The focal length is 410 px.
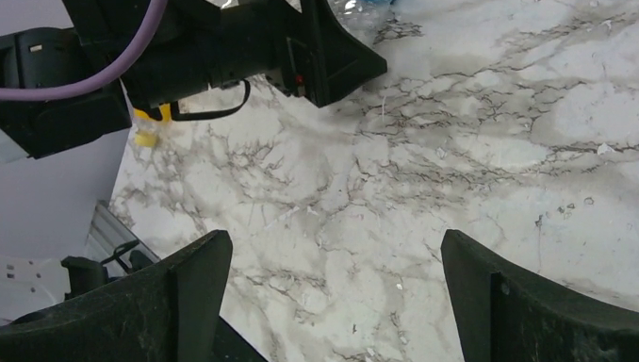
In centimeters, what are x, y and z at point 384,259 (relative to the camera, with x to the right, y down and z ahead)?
(6.0, 7.3, 37.3)

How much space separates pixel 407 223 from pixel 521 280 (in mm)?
272

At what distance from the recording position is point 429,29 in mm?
374

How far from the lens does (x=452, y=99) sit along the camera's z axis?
348 millimetres

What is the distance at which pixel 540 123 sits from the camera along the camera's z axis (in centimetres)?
29.6

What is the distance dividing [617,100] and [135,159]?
70.9 centimetres

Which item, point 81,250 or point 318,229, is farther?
point 81,250

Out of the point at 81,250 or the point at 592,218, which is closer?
the point at 592,218

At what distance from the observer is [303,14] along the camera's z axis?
30.9 centimetres

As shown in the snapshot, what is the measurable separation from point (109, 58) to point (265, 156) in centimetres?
24.2

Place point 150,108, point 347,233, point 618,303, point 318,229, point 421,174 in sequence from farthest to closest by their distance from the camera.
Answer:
point 318,229 → point 347,233 → point 421,174 → point 150,108 → point 618,303

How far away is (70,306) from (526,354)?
9.0 centimetres

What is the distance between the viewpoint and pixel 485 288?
10.0 centimetres

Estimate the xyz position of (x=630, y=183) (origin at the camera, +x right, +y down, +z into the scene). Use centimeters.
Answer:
(20.6, 0.1, 25.2)

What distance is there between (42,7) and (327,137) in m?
0.541

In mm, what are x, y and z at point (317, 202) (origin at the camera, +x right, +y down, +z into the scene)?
(-2, 23, 438)

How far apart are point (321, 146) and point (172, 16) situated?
0.206 metres

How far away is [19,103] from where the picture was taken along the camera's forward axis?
27.1 centimetres

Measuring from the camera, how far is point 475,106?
0.333 metres

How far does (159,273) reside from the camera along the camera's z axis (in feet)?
0.336

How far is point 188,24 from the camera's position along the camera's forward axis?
0.297 metres

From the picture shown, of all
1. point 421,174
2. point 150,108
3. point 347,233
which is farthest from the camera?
point 347,233

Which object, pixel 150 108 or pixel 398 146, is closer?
pixel 150 108
